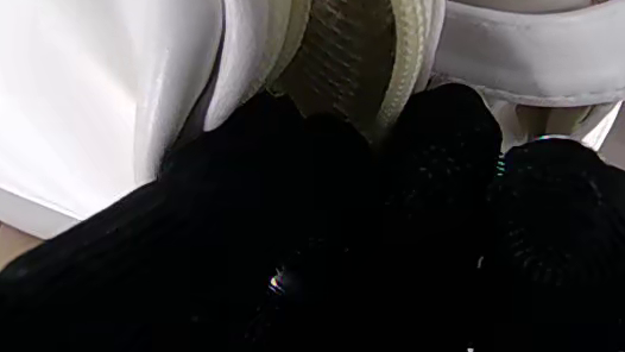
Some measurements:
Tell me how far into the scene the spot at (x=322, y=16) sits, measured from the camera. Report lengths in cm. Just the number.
11.6
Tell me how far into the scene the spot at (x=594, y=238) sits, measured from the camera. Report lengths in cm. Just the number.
10.2
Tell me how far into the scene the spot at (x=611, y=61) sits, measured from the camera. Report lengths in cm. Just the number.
13.2
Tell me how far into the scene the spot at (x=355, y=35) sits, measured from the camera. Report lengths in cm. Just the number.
11.7
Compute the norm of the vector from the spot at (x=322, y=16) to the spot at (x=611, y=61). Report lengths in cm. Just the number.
6.3
